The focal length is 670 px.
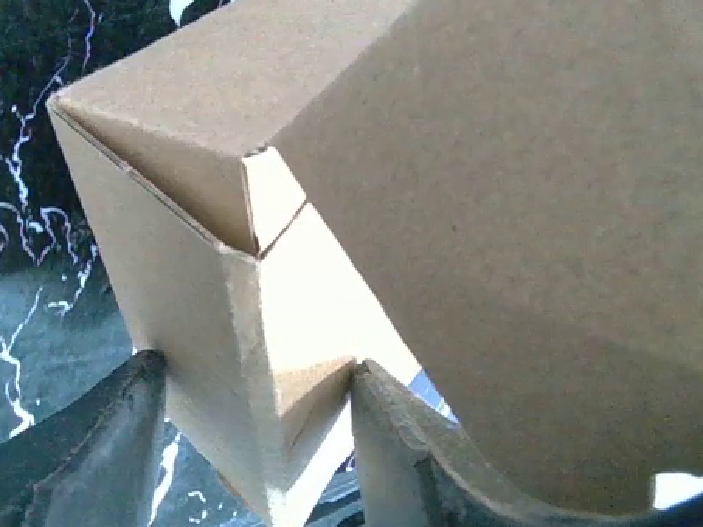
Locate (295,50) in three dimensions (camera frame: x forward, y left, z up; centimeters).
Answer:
(10.9, 0.9, 3.4)

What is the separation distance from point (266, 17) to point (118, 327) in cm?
10.3

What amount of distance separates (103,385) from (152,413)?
0.56 inches

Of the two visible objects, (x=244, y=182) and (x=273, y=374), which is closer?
(x=244, y=182)

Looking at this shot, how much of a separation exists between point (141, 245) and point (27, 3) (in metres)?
0.057

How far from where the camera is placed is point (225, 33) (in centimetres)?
12.0

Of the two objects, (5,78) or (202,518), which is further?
(202,518)

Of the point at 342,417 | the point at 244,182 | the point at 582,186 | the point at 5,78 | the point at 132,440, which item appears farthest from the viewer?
the point at 342,417

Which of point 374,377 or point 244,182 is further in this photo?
point 374,377

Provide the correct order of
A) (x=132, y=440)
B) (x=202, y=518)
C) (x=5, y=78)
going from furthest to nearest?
(x=202, y=518), (x=5, y=78), (x=132, y=440)

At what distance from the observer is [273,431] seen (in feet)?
0.431

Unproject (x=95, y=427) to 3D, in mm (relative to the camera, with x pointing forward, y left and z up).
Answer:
(95, 38, -24)

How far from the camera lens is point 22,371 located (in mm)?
167

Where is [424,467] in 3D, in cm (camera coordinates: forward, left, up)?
(8.7, -0.9, -2.6)

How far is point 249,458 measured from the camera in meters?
0.143

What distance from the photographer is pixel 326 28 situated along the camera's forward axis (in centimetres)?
11.4

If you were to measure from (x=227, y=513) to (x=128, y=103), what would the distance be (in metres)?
0.226

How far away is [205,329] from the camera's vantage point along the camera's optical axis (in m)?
0.119

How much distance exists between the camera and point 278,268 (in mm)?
102

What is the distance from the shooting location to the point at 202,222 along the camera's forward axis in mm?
100

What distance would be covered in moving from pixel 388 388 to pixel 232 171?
0.178 feet

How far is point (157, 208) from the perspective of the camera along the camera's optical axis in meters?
0.105

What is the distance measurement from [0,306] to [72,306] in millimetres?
20
